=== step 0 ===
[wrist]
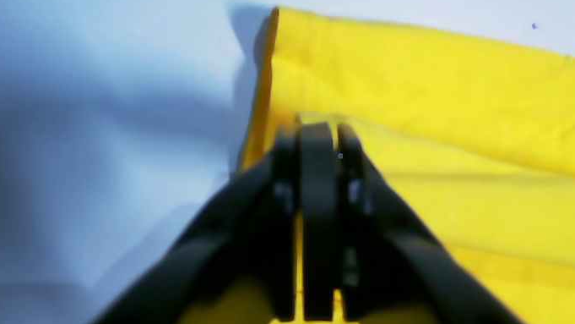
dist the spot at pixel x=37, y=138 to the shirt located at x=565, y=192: 232mm
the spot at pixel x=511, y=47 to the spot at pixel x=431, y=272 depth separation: 139mm
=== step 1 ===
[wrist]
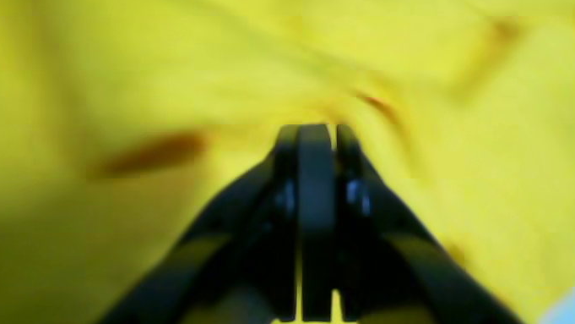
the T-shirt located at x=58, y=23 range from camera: 164mm
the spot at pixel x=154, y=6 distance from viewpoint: 172mm
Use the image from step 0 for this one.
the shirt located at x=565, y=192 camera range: 194mm
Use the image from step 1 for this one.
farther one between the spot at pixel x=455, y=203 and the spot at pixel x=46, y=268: The spot at pixel x=455, y=203
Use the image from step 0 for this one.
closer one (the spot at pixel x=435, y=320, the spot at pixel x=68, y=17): The spot at pixel x=435, y=320
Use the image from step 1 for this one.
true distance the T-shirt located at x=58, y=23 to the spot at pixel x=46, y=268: 84mm
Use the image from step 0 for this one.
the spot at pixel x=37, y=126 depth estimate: 206mm
